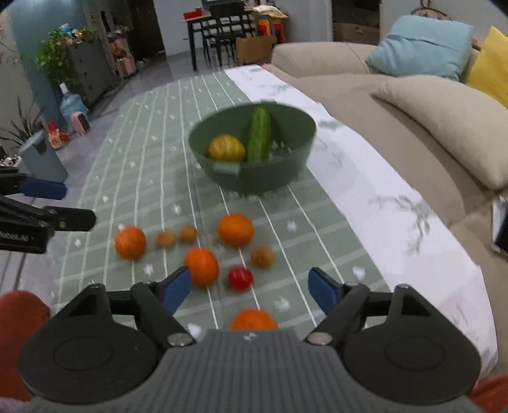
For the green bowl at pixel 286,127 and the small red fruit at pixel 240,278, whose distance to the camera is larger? The green bowl is farther.
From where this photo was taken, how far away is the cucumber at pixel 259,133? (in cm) Its depth is about 37.4 cm.
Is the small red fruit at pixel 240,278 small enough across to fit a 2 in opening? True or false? True.
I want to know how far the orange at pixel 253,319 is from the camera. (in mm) 199 mm from the camera.
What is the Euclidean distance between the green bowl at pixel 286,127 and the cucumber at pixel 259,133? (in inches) Straight line: 2.3 in.
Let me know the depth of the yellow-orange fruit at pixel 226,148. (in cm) Around 35.4 cm.
